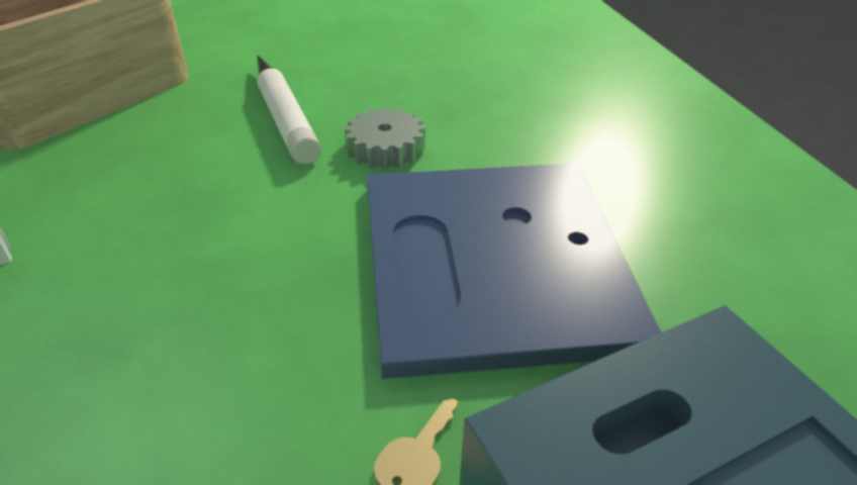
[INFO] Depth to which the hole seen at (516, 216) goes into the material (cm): 0.4
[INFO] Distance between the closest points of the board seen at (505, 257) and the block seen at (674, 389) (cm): 1.3
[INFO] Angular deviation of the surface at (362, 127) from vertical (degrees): 90
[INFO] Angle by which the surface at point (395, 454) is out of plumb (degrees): 90
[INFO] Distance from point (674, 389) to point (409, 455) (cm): 10.1
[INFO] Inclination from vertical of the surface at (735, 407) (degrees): 90
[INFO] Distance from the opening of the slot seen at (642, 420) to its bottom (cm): 1.6
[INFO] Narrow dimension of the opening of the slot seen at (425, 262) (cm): 2.9
